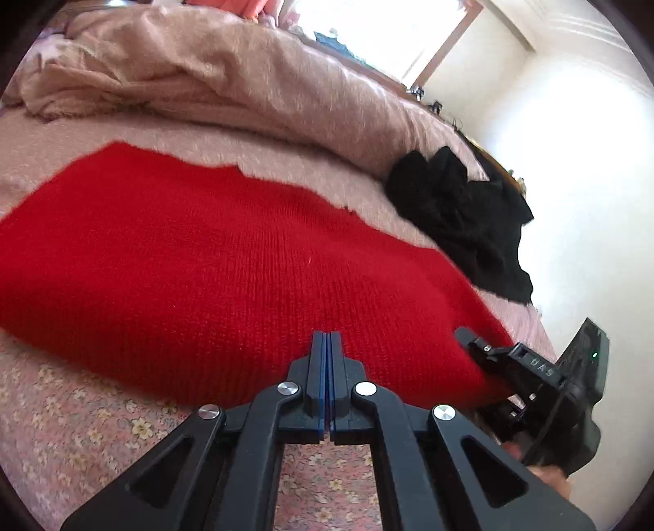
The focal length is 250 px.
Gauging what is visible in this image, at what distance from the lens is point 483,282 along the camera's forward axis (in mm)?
405

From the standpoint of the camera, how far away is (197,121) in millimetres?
299

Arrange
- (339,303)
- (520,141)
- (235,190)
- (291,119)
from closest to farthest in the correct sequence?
1. (339,303)
2. (235,190)
3. (291,119)
4. (520,141)

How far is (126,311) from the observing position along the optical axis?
3.57 inches

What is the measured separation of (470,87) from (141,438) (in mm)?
3094

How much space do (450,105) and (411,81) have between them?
0.487 metres

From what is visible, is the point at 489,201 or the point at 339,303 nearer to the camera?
the point at 339,303

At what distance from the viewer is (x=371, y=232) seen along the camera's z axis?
0.886ft

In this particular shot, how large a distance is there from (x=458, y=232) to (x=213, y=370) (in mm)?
440

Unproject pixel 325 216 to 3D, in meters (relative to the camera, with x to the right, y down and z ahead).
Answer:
(-0.001, -0.048, 0.243)

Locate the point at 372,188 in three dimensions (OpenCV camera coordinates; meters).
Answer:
(0.081, -0.138, 0.433)

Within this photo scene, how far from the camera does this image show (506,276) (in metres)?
0.506

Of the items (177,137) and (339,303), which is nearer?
(339,303)

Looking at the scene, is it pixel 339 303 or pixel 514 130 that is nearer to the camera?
pixel 339 303

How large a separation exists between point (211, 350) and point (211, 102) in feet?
1.129

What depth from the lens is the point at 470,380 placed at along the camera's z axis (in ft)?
0.482

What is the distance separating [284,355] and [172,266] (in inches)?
3.20

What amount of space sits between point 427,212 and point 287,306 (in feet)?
1.125

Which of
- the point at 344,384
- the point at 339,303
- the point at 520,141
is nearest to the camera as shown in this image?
the point at 344,384

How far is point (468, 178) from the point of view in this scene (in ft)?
1.657

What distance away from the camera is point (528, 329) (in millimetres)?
407

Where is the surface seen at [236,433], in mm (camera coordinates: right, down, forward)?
(-27, 50, 59)

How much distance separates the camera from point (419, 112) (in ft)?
1.474
